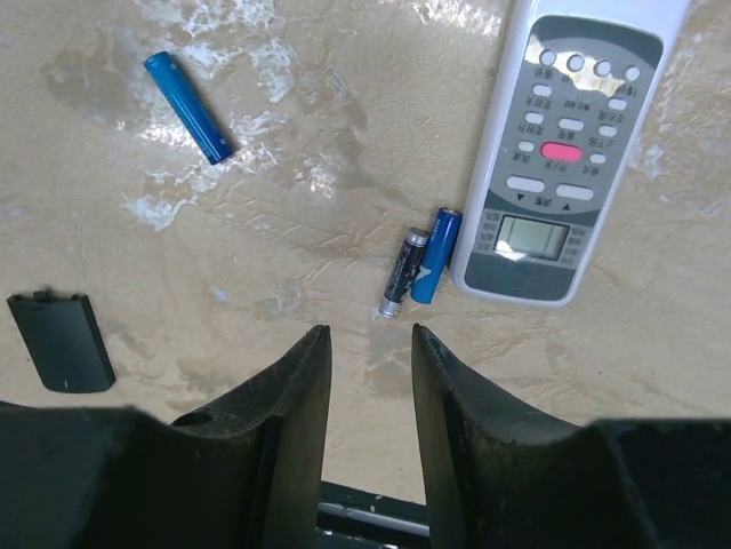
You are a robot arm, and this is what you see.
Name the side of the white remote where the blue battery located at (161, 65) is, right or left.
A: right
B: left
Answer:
B
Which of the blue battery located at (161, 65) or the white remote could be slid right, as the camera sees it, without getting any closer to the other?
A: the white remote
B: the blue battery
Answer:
A
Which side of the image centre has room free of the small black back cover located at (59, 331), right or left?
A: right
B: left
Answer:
A
